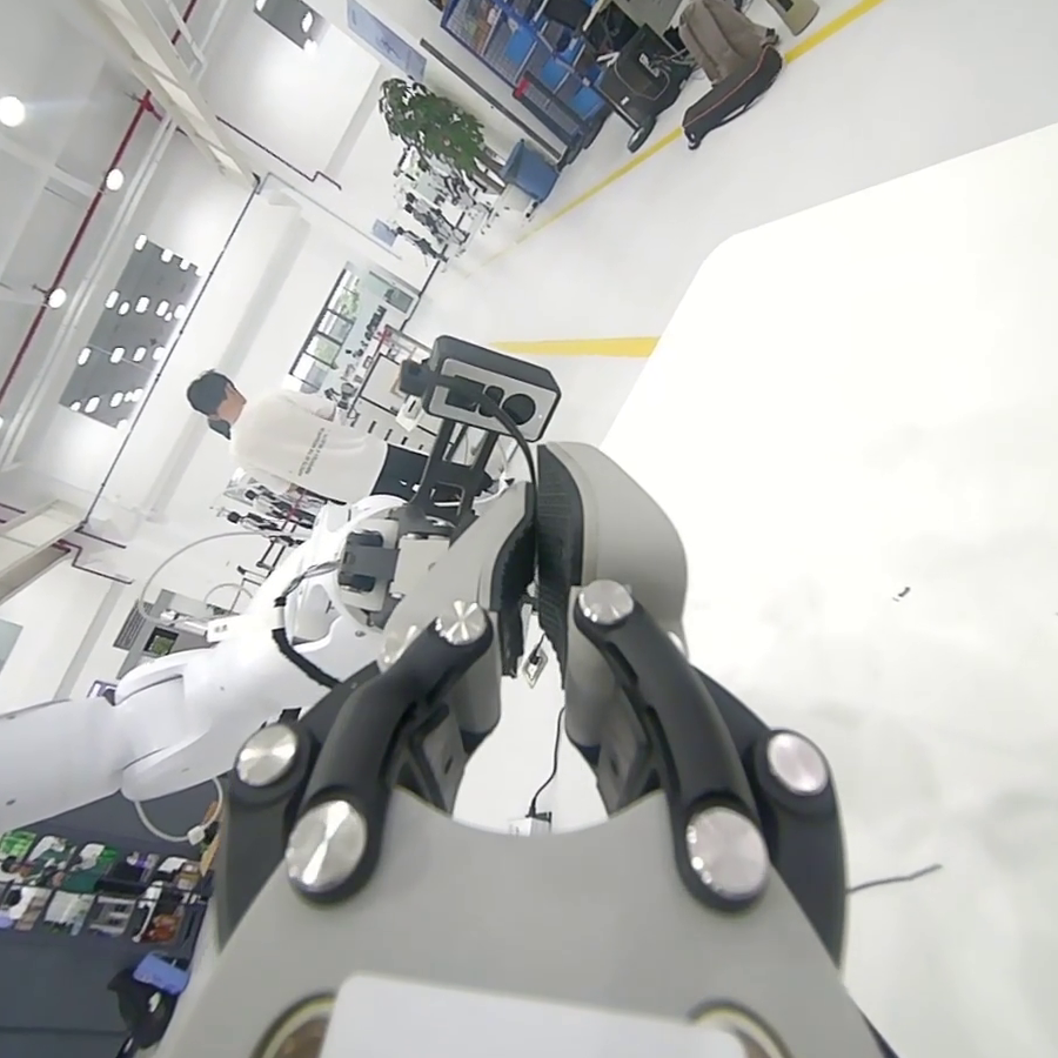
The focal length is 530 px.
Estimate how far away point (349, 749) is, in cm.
6.7
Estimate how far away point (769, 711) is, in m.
0.380
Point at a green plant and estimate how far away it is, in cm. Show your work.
Location: (426, 122)
Endpoints: (381, 97), (491, 158)
Span in the image = sqrt((491 - 381)^2 + (158 - 97)^2) = 126 px
Real span: about 116.8 cm
Distance = focal length * real span / span in the image = 530 * 116.8 / 126 = 491.3 cm
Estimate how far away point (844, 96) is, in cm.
181.7
